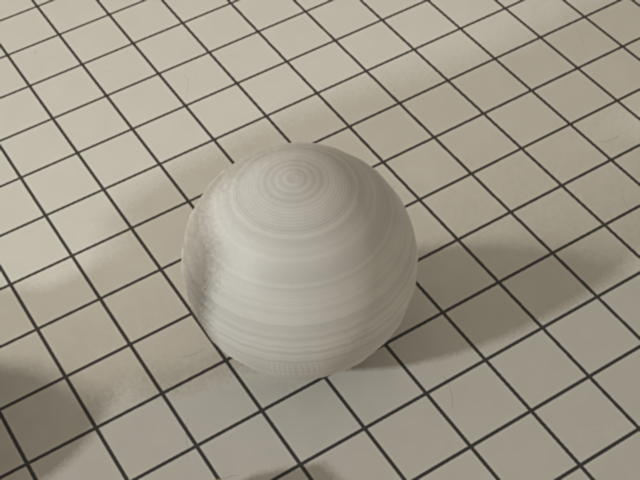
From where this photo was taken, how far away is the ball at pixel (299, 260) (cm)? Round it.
31
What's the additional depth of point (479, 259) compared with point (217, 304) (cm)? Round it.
6
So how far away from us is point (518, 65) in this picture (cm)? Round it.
44
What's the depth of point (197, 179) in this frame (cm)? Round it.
41
